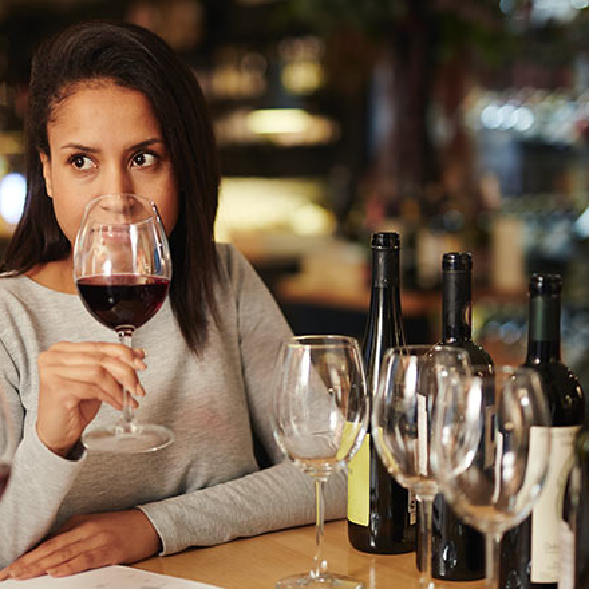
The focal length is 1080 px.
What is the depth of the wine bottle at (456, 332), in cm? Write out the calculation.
Endpoints: (468, 253), (458, 580)
Actual size ≈ 35.8 cm
Size in pixels = √((468 - 458)² + (580 - 253)²) = 327 px
Distance = focal length · actual size / size in pixels = 1080 · 35.8 / 327 = 118.2 cm
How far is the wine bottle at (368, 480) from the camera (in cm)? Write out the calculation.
Endpoints: (382, 230), (380, 553)
Actual size ≈ 38.6 cm
Size in pixels = √((382 - 380)² + (553 - 230)²) = 323 px
Distance = focal length · actual size / size in pixels = 1080 · 38.6 / 323 = 129.1 cm
